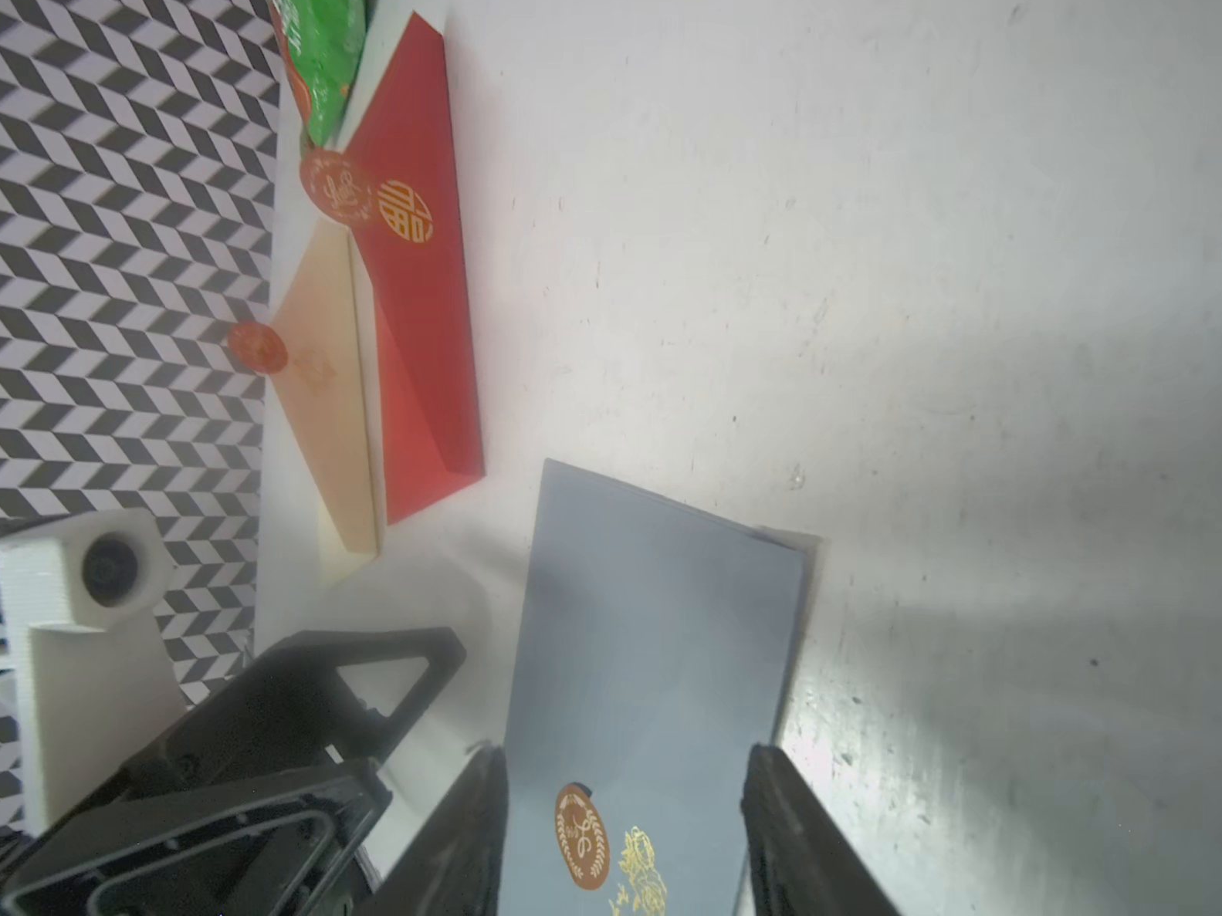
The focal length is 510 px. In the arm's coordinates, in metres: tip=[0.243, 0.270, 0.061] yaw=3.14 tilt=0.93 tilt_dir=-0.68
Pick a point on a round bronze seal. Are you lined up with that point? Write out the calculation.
Round bronze seal: pixel (578, 821)
Spot straight below the gripper: (747, 699)
Gap right in the image: about -0.064 m
Gap up in the image: about -0.053 m
Image right, in the arm's axes = (cos(yaw), sin(yaw)) = (cos(3.14), sin(3.14)) = (-1.000, 0.002)
Image up, in the arm's axes = (-sin(yaw), cos(yaw)) = (-0.002, -1.000)
Move = gap right * image right + gap up * image up = -0.064 * (-1.000, 0.002) + (-0.053) * (-0.002, -1.000) = (0.064, 0.053) m
Target = tip + move = (0.243, 0.270) + (0.064, 0.053) = (0.307, 0.323) m
Length of the move = sqrt(0.064^2 + 0.053^2) = 0.083 m
Lined up (within 0.02 m)? 0.083 >= 0.02, so no
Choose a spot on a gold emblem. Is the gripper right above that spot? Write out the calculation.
Gold emblem: pixel (403, 210)
Spot straight below the gripper: (747, 699)
Gap right in the image: about -0.138 m
Gap up in the image: about 0.162 m
Image right, in the arm's axes = (cos(yaw), sin(yaw)) = (cos(3.14), sin(3.14)) = (-1.000, 0.002)
Image up, in the arm's axes = (-sin(yaw), cos(yaw)) = (-0.002, -1.000)
Move = gap right * image right + gap up * image up = -0.138 * (-1.000, 0.002) + 0.162 * (-0.002, -1.000) = (0.138, -0.162) m
Target = tip + move = (0.243, 0.270) + (0.138, -0.162) = (0.381, 0.108) m
Length of the move = sqrt(0.138^2 + (-0.162)^2) = 0.213 m
Lined up (within 0.02 m)? 0.213 >= 0.02, so no
